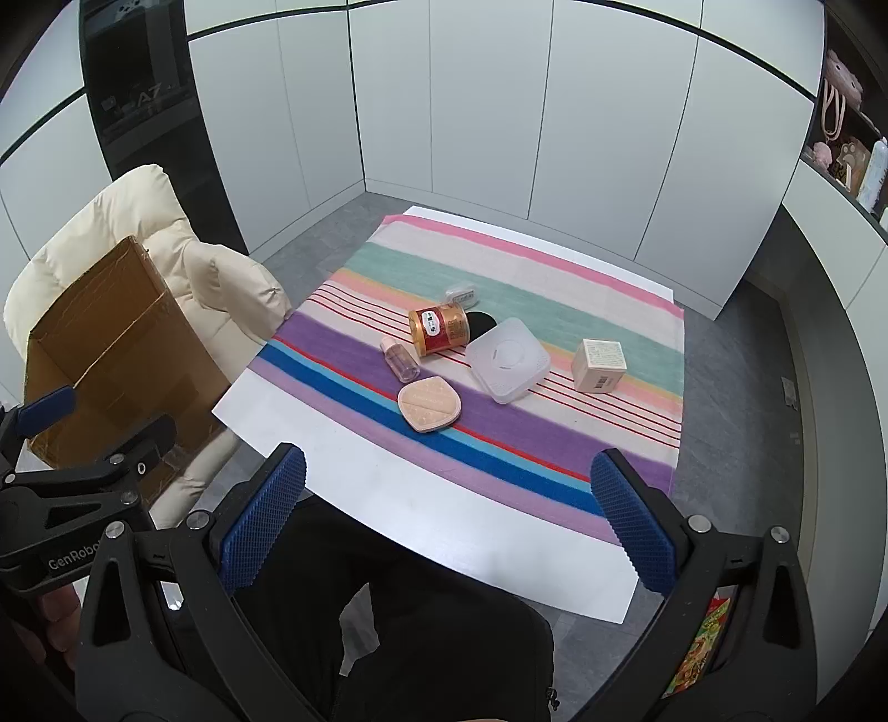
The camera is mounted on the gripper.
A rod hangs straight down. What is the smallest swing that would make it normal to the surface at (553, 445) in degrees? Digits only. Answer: 1
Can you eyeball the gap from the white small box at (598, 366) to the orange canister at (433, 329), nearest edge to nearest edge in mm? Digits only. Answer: 132
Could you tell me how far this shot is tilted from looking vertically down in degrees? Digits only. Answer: 35
